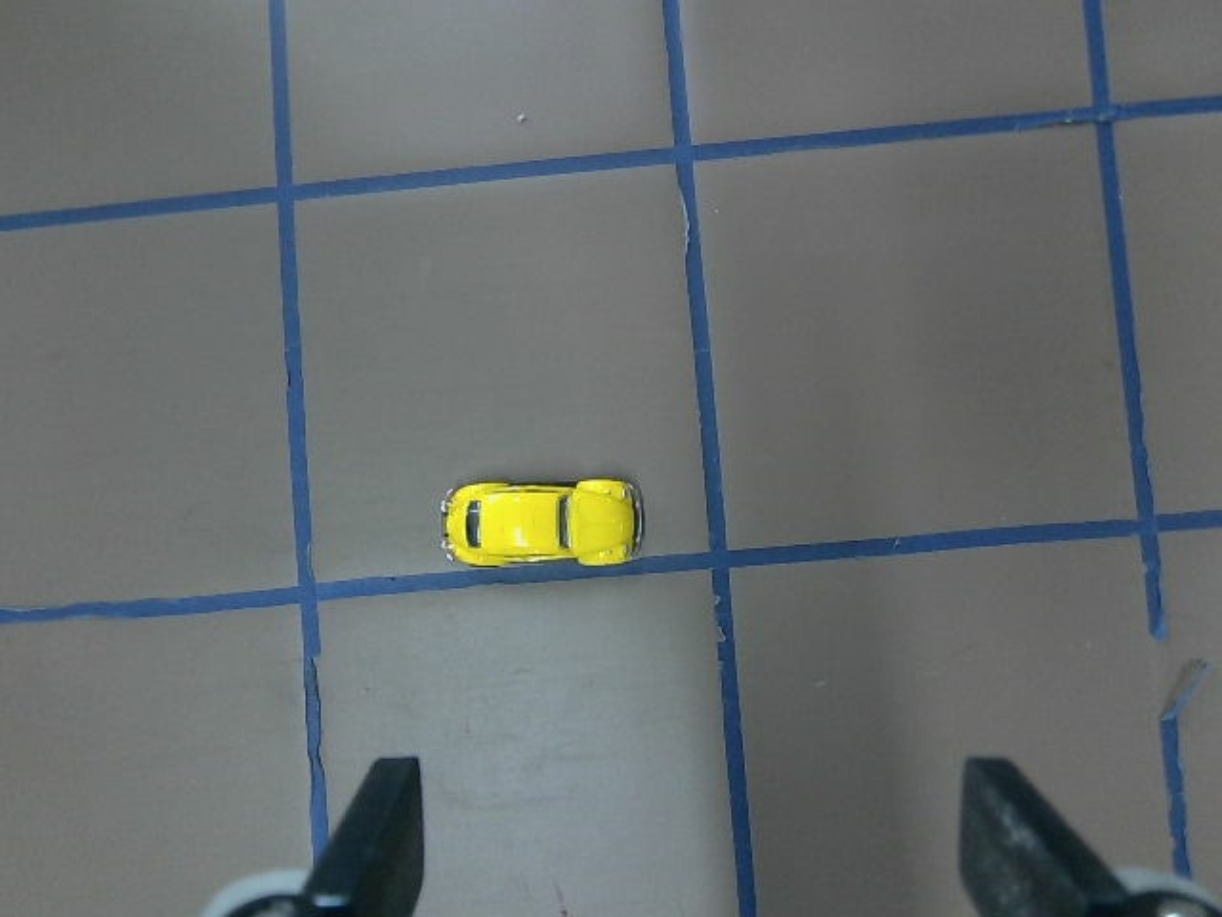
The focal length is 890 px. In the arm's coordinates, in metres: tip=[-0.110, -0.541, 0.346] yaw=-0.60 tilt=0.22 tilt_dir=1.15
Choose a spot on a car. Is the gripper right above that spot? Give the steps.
Car: pixel (499, 524)
Going straight down, the gripper lands at: (669, 625)
Error right in the image ≈ -0.091 m
Error up in the image ≈ 0.058 m
Image right, in the arm's axes = (cos(yaw), sin(yaw)) = (cos(-0.60), sin(-0.60)) = (0.825, -0.565)
Image up, in the arm's axes = (-sin(yaw), cos(yaw)) = (0.565, 0.825)
Move = error right × image right + error up × image up = -0.091 × (0.825, -0.565) + 0.058 × (0.565, 0.825) = (-0.042, 0.099) m
Target = tip + move = (-0.110, -0.541) + (-0.042, 0.099) = (-0.152, -0.442) m
Length of the move = √((-0.042)² + 0.099²) = 0.108 m
Lined up (within 0.02 m)? 0.108 ≥ 0.02, so no
